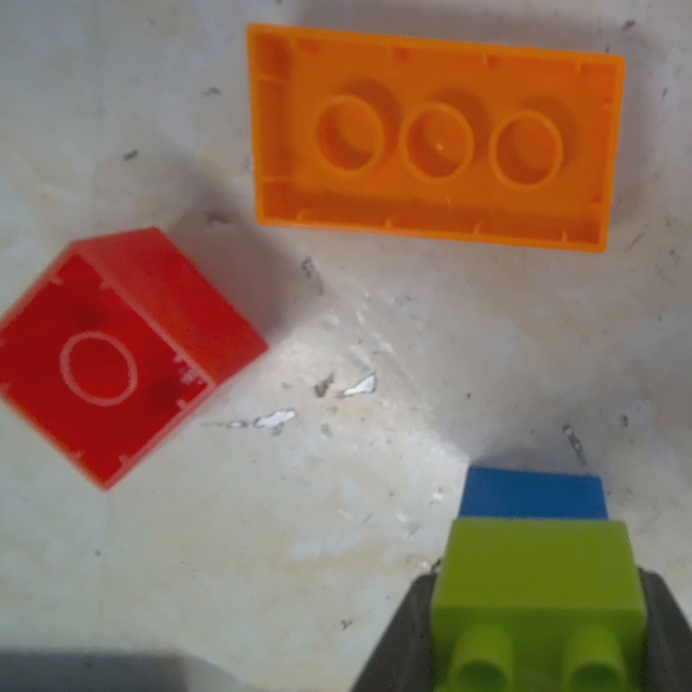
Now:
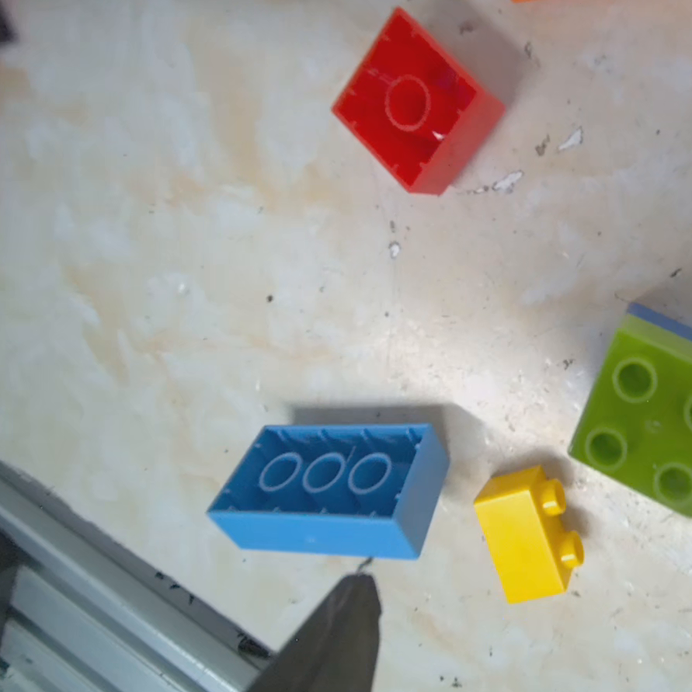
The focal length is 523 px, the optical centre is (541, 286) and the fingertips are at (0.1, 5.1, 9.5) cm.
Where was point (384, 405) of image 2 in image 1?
[97, 654]
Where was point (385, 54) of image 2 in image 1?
[56, 303]
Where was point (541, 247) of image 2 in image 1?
[318, 498]
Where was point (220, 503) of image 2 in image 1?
out of view
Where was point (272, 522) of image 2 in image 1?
out of view
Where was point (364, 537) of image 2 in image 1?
out of view
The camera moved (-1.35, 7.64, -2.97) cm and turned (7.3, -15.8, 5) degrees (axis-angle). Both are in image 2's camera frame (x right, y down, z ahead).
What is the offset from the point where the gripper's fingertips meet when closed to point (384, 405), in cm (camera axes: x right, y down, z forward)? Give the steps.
In image 1: (97, 654)
Lens distortion: small
With the camera's turn undone = (97, 654) rotated by (-7.3, 15.8, -5) degrees = (305, 719)
Disparity in y = 719 - 405 = 314 px
Pixels from centre = 719 - 286 = 433 px
Depth = (focal length · move down - pixels from centre · move ahead) / disparity = (523 · 7.64 - 433 · (-2.97)) / 314 = (3995.72 - (-1286.01)) / 314 = 5281.73 / 314 = 16.8 cm
Right of the camera ≈ -5.0 cm
Down from the camera ≈ 3.6 cm
Offset = (right, down, depth) - fingertips = (-5.0, 3.6, 16.8) - (0.1, 5.1, 9.5) = (-5.1, -1.5, 7.3) cm
Between the fingers? no
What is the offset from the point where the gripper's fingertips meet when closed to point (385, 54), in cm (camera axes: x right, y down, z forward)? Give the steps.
In image 1: (56, 303)
Lens distortion: small
With the camera's turn undone = (56, 303) rotated by (-7.3, 15.8, -5) degrees = (274, 391)
Disparity in y = 391 - 54 = 337 px
Pixels from centre = 391 - 286 = 105 px
Depth = (focal length · move down - pixels from centre · move ahead) / disparity = (523 · 7.64 - 105 · (-2.97)) / 337 = (3995.72 - (-311.85)) / 337 = 4307.57 / 337 = 12.8 cm
Right of the camera ≈ -3.8 cm
Down from the camera ≈ -5.3 cm
Offset = (right, down, depth) - fingertips = (-3.8, -5.3, 12.8) - (0.1, 5.1, 9.5) = (-3.9, -10.4, 3.3) cm
Between the fingers? no
